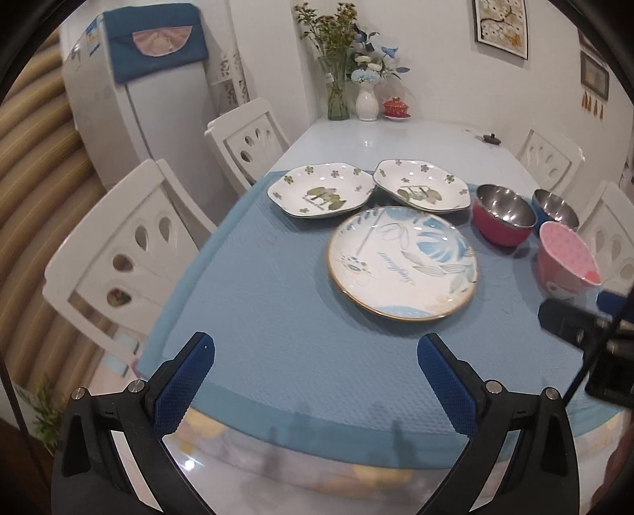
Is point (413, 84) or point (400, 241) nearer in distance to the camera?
point (400, 241)

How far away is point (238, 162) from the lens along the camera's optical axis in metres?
0.556

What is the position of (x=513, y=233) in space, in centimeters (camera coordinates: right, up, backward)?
(27.9, 4.2, -24.8)

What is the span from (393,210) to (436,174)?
17.8 centimetres

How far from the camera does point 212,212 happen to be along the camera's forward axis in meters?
1.134

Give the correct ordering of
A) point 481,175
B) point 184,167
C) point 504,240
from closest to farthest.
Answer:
point 504,240 < point 481,175 < point 184,167

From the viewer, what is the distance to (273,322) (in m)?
0.262

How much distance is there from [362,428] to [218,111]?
1312 mm

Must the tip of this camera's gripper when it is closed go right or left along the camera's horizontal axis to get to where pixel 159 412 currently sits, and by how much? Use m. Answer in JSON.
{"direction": "left", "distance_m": 0.049}

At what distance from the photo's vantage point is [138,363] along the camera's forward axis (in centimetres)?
22.9

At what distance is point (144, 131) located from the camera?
0.626 m

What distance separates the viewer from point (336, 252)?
0.305 meters

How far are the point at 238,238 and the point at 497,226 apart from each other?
0.391m

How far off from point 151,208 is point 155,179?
56 millimetres

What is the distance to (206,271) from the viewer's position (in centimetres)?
32.6

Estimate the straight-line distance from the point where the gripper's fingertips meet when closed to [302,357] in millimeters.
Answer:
117

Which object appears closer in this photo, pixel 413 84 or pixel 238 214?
pixel 238 214

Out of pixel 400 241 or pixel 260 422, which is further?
pixel 400 241

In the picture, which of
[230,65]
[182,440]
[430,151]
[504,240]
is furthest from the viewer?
[230,65]

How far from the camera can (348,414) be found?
0.185 meters

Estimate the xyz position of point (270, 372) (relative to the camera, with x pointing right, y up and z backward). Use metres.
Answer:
(-0.043, -0.110, -0.222)

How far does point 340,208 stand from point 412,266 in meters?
0.160

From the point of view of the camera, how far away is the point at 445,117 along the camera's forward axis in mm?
749

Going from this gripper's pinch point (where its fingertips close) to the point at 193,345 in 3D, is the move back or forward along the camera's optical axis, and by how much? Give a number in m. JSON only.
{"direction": "back", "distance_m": 0.044}

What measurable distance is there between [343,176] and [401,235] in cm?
18.8

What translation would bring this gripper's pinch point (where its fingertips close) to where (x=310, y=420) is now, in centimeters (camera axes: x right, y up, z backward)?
(-0.2, -10.8, -5.4)

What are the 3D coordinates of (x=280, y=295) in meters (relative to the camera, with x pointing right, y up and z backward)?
(-0.040, -0.038, -0.286)
